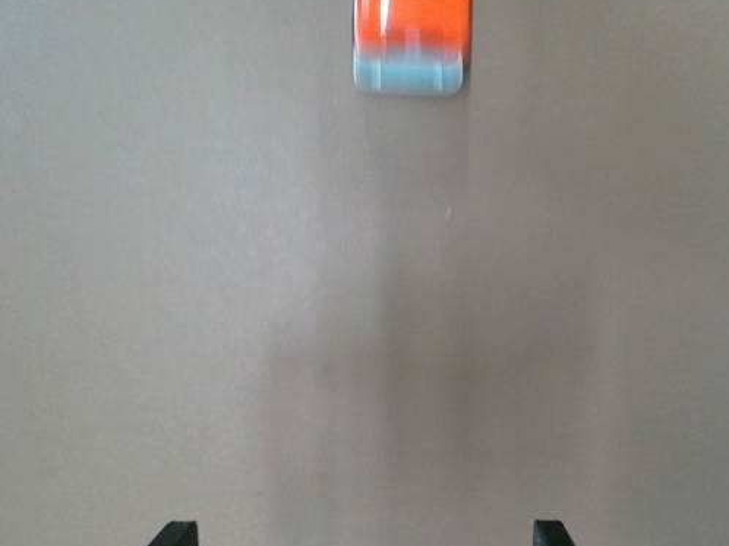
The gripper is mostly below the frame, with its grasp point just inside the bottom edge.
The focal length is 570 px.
**Question:** How far is the bus at (413, 25) displaced sideways from the gripper fingers (metres)? Number only. Positive means right.
**Answer:** 0.015

**Question:** Does the TCP fall short of the bus at (413, 25) after 0.2 m along its heading? (yes/no)
**Answer:** no

